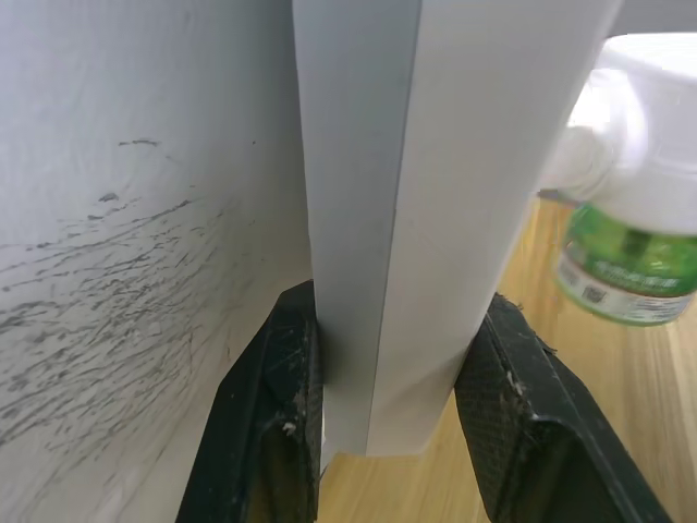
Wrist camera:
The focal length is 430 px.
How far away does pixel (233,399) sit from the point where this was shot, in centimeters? 6.3 centimeters
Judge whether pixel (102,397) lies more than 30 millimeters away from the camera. yes
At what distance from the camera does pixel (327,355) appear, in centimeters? 7.7 centimeters
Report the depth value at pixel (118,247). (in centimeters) 7.2 centimeters
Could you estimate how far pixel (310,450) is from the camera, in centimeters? 6.3 centimeters
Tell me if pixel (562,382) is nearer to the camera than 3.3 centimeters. no
